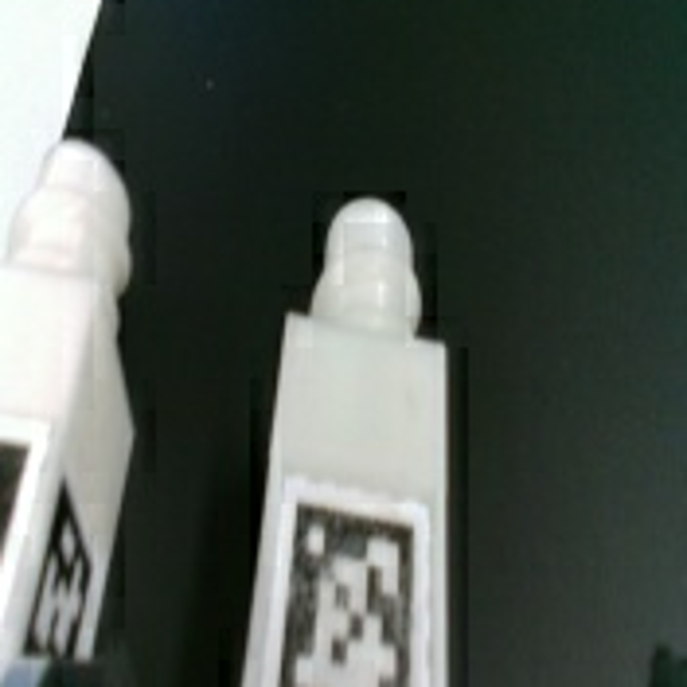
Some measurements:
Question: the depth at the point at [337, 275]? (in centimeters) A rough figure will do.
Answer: 12 centimeters

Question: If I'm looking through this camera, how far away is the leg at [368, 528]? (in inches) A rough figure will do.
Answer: 4 inches

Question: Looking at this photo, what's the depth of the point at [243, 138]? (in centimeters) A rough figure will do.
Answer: 18 centimeters

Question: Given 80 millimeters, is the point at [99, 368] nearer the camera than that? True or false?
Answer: false

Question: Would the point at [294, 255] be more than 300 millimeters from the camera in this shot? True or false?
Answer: false

